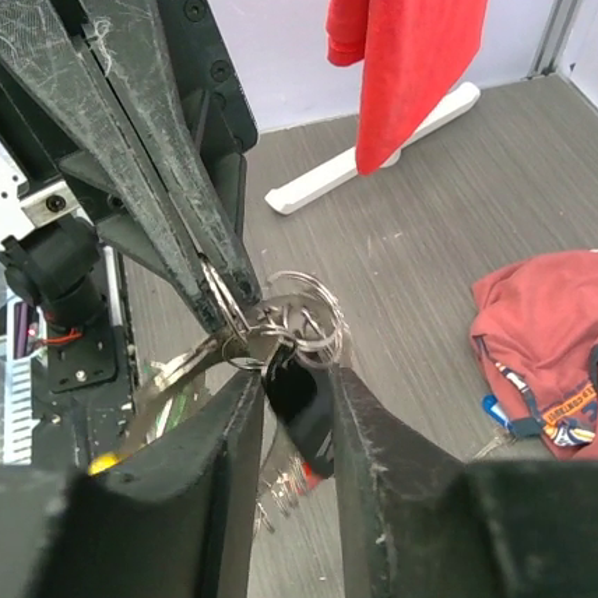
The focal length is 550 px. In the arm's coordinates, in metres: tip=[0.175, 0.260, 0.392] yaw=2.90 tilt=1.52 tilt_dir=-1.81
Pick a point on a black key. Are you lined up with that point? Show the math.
Black key: pixel (298, 390)
Spot straight below the gripper: (295, 377)
Gap right in the image ≈ 0.001 m
Gap up in the image ≈ -0.008 m
Image right, in the arm's axes = (cos(yaw), sin(yaw)) = (cos(2.90), sin(2.90)) = (-0.971, 0.239)
Image up, in the arm's axes = (-sin(yaw), cos(yaw)) = (-0.239, -0.971)
Move = gap right * image right + gap up * image up = 0.001 * (-0.971, 0.239) + (-0.008) * (-0.239, -0.971) = (0.001, 0.008) m
Goal = tip + move = (0.175, 0.260) + (0.001, 0.008) = (0.176, 0.268) m
Length of the move = sqrt(0.001^2 + 0.008^2) = 0.008 m
Lined up (within 0.02 m)? 0.008 < 0.02, so yes
